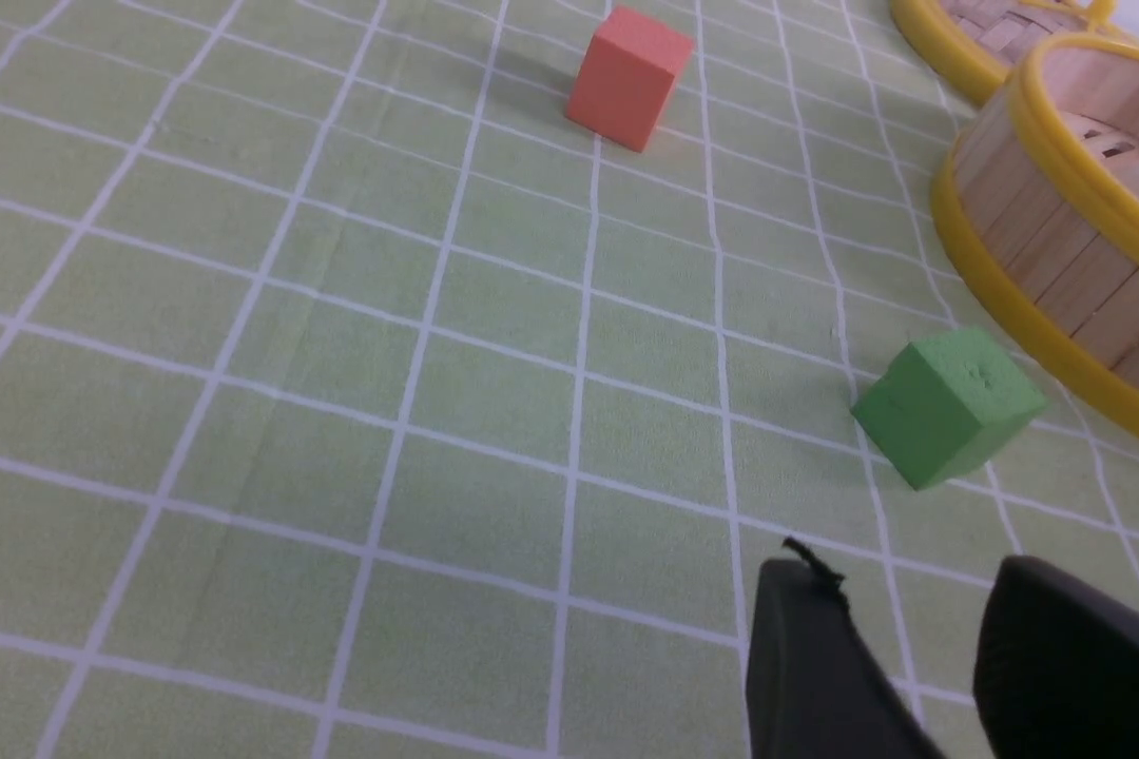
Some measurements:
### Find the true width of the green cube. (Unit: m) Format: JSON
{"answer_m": 0.049}

